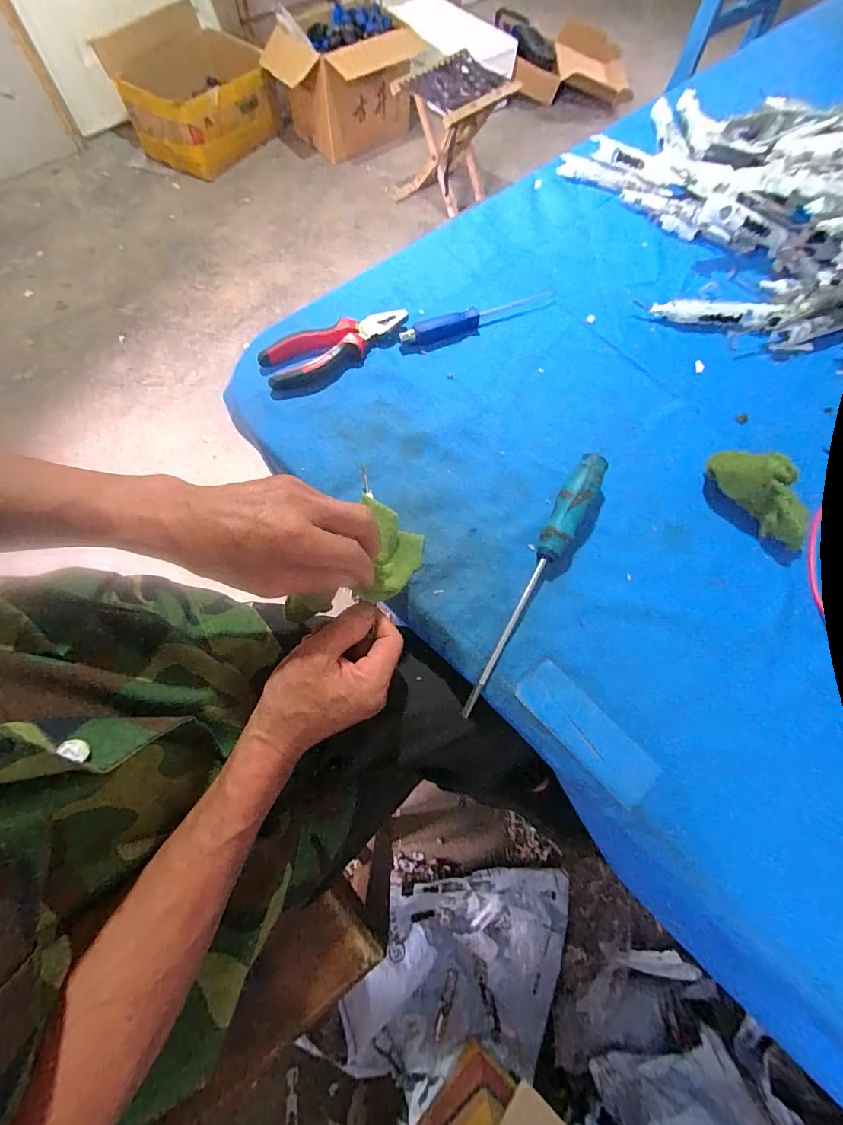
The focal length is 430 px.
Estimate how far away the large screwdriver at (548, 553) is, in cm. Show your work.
Edge pixels: (607, 465), (462, 710)
Physical span across the view ≈ 23.7 cm
Span in the image = sqrt((607 - 462)^2 + (710 - 465)^2) = 285 px
Depth = focal length * physical span / span in the image = 430 * 23.7 / 285 = 35.8 cm
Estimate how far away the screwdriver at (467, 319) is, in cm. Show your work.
Edge pixels: (399, 334), (549, 301)
Physical span across the view ≈ 16.8 cm
Span in the image = sqrt((549 - 399)^2 + (334 - 301)^2) = 154 px
Depth = focal length * physical span / span in the image = 430 * 16.8 / 154 = 46.9 cm
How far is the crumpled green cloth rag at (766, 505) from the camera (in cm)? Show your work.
Edge pixels: (713, 454), (801, 550)
Physical span across the view ≈ 11.9 cm
Span in the image = sqrt((801 - 713)^2 + (550 - 454)^2) = 130 px
Depth = focal length * physical span / span in the image = 430 * 11.9 / 130 = 39.4 cm
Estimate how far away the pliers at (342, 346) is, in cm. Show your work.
Edge pixels: (261, 370), (408, 319)
Physical span across the view ≈ 15.9 cm
Span in the image = sqrt((408 - 261)^2 + (370 - 319)^2) = 156 px
Depth = focal length * physical span / span in the image = 430 * 15.9 / 156 = 43.8 cm
